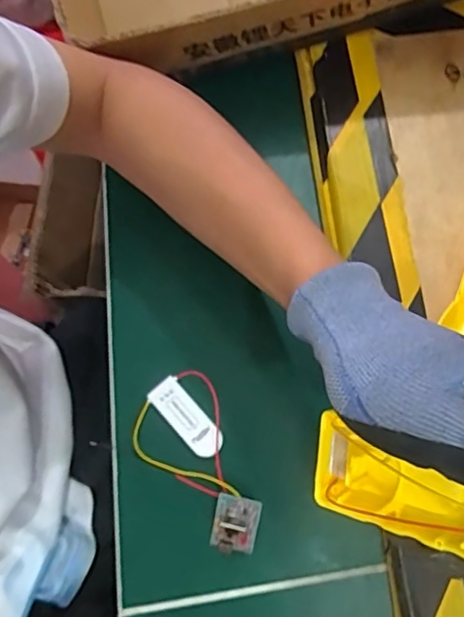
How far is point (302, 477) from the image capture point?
0.364 meters

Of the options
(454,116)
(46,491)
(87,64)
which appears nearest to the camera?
(87,64)

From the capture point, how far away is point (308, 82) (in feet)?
1.429

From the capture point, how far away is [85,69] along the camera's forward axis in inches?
13.96

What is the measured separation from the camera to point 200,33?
385 millimetres

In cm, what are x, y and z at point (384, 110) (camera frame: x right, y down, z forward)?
(11.8, -15.1, 41.4)

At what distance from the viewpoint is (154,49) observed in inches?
15.62

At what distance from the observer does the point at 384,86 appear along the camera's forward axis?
0.417 m

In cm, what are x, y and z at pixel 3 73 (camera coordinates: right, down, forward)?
(-10.9, -11.7, 30.3)

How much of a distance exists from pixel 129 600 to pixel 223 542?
64 millimetres

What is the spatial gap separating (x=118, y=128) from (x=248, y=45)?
0.442ft

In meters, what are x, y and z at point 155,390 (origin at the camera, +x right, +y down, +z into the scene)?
(-0.046, 0.053, 0.384)

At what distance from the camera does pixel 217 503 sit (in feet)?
1.147

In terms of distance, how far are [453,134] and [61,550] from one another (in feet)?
1.388

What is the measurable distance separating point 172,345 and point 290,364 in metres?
0.082

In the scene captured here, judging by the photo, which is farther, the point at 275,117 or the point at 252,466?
the point at 275,117

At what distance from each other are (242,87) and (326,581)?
13.86 inches

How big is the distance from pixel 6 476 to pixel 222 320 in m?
0.173

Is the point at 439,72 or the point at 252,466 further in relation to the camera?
the point at 439,72

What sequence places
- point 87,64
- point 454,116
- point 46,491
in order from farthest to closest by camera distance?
point 46,491, point 454,116, point 87,64

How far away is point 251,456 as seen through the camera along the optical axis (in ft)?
1.230

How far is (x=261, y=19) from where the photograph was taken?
38.5 centimetres
